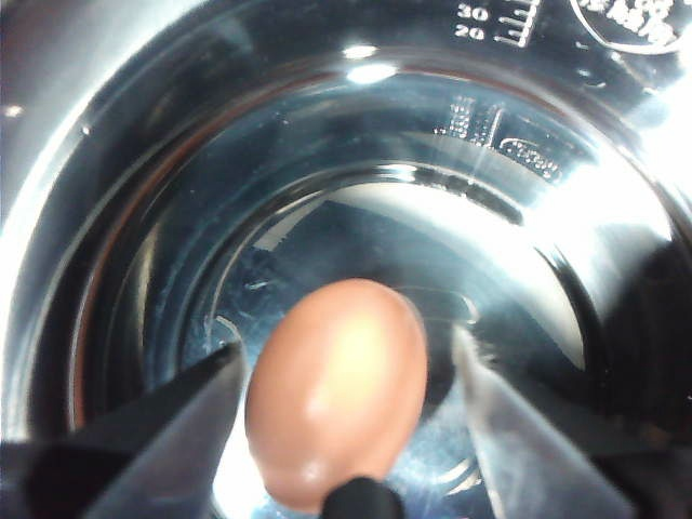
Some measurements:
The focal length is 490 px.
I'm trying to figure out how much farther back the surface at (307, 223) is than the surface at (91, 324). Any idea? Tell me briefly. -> Looks like 3.0 cm.
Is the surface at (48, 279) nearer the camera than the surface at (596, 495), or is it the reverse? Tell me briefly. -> The nearer one is the surface at (596, 495).
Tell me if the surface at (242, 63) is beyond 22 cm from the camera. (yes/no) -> No.
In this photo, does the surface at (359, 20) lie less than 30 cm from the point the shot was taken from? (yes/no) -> Yes.
